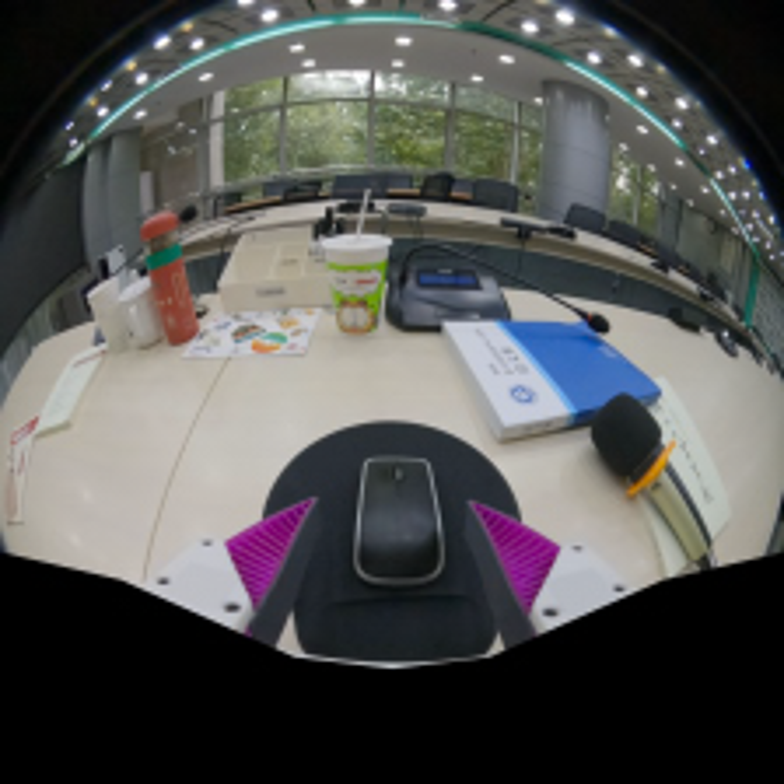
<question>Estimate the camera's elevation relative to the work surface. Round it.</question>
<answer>approx. 23 cm</answer>
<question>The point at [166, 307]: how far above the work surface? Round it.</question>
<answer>approx. 7 cm</answer>
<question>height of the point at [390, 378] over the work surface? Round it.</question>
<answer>approx. 0 cm</answer>
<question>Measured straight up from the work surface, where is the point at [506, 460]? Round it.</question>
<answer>approx. 0 cm</answer>
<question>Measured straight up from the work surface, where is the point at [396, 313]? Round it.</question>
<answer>approx. 2 cm</answer>
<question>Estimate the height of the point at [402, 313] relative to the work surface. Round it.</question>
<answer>approx. 2 cm</answer>
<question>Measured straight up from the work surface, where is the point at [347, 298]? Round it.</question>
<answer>approx. 7 cm</answer>
